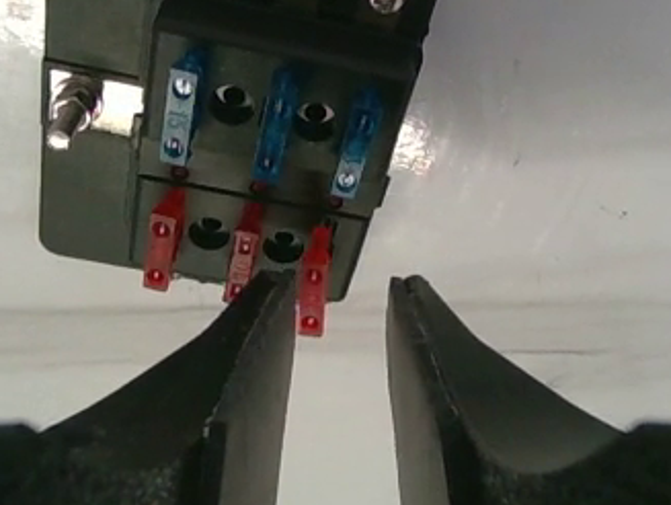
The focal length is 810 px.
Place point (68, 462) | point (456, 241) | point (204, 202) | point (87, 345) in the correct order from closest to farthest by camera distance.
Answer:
point (68, 462)
point (204, 202)
point (456, 241)
point (87, 345)

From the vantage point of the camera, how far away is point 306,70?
13.7cm

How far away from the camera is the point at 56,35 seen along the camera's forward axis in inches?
6.02

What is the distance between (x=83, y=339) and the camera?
0.21 m

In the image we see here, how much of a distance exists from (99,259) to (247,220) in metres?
0.05

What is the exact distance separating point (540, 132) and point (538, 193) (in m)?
0.02

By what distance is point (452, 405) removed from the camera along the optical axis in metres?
0.09

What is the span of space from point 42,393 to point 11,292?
37 millimetres

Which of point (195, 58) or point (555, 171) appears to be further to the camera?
point (555, 171)

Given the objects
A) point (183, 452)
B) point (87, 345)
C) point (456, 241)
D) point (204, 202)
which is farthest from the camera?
point (87, 345)

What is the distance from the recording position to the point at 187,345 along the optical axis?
0.345 feet

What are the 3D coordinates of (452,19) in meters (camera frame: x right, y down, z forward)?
(0.022, -0.045, 0.151)

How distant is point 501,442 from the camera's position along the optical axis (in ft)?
0.24

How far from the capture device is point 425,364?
0.10 meters

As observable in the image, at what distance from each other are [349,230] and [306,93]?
0.03 meters

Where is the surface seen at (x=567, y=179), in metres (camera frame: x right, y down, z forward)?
(0.051, -0.016, 0.175)

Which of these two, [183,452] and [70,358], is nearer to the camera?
[183,452]

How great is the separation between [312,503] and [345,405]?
0.156 feet

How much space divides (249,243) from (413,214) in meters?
0.04

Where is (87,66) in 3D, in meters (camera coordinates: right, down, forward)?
(-0.048, -0.036, 0.156)

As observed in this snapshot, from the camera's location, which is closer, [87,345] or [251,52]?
[251,52]

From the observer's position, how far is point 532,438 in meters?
0.07

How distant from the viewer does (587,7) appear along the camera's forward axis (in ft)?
0.49
